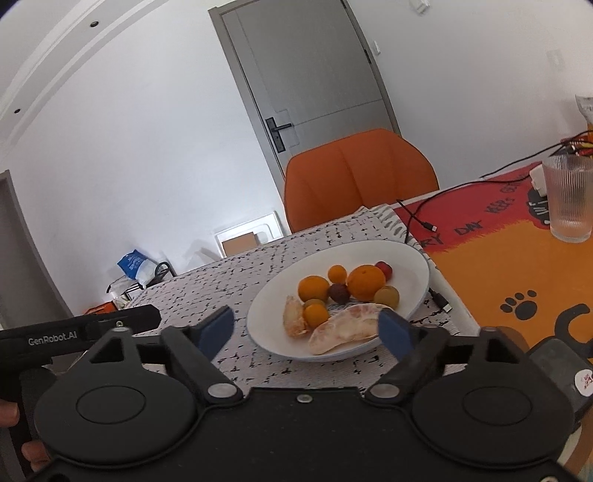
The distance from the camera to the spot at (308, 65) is 146.4 cm.
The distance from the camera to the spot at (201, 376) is 6.0 cm.
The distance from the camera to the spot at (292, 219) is 76.6 cm.
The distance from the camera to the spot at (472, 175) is 98.1 cm.
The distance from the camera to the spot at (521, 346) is 16.8 cm.
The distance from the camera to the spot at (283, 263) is 48.1 cm.
